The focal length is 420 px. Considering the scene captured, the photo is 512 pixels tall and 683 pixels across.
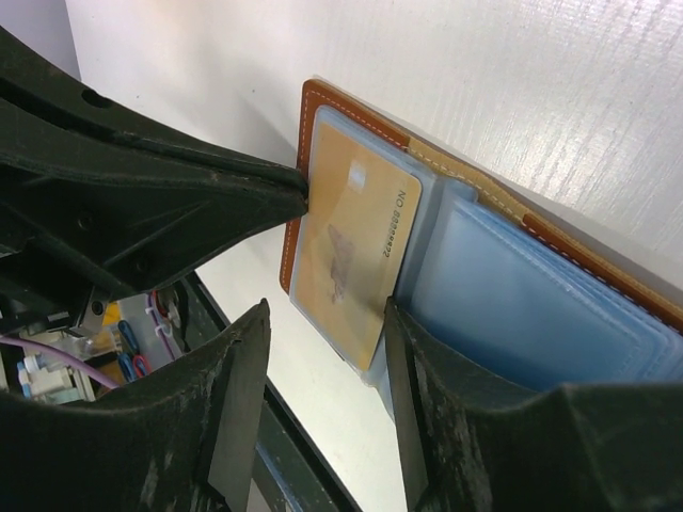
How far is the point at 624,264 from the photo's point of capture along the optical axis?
0.297 feet

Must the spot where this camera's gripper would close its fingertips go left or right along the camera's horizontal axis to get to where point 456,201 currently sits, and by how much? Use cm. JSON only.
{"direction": "right", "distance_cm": 3.7}

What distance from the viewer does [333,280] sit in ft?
0.567

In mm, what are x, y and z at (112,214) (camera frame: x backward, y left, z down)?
(-153, 85, -16)

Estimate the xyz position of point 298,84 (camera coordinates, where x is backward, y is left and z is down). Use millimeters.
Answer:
(-167, 18, -69)

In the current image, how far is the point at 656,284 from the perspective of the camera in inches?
3.41

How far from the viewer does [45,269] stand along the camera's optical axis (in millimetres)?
156

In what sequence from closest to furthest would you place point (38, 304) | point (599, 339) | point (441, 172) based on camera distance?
point (599, 339), point (441, 172), point (38, 304)

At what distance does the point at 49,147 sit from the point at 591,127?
0.145 meters

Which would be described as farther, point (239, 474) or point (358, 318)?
point (358, 318)

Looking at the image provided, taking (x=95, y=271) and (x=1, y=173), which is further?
(x=95, y=271)

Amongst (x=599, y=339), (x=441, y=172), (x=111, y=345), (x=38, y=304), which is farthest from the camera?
(x=111, y=345)

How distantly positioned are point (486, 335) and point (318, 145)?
9.1cm

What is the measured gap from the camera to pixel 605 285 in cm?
9.1

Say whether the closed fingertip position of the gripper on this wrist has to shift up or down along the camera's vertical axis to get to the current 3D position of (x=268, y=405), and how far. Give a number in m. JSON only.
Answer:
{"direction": "down", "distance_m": 0.089}

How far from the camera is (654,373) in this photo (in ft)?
0.275

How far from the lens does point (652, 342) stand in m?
0.083

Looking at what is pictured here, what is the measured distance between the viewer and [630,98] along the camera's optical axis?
0.268 ft

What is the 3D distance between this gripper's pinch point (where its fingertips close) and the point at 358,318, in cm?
2.1

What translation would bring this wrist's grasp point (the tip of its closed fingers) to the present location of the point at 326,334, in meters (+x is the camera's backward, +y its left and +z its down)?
(-0.038, 0.002, 0.014)

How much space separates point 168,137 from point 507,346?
0.131 metres

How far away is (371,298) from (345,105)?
6.9cm

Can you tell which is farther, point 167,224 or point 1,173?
point 167,224

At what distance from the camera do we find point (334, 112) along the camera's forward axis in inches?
5.77

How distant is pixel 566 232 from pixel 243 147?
0.554ft

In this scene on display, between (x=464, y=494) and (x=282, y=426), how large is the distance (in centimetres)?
25.5

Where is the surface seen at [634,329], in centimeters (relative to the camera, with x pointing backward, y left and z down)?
(-8.5, -6.0, 1.5)
